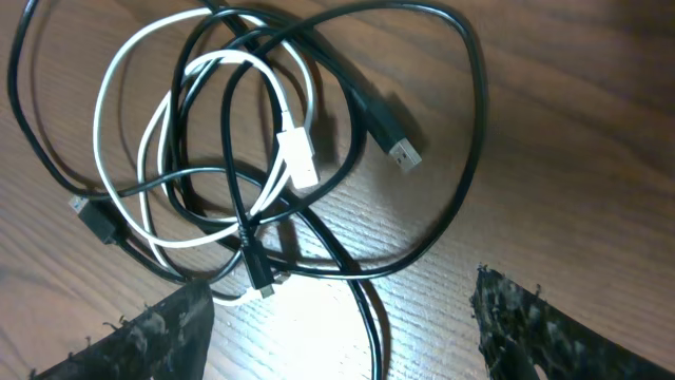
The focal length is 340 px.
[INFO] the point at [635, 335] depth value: 134 millimetres
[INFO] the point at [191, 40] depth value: 184 millimetres
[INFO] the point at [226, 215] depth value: 187 millimetres
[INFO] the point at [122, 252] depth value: 210 millimetres
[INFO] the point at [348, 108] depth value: 161 millimetres
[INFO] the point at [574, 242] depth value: 139 millimetres
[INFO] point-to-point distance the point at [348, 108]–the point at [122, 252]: 165 millimetres
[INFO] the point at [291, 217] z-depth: 175 millimetres
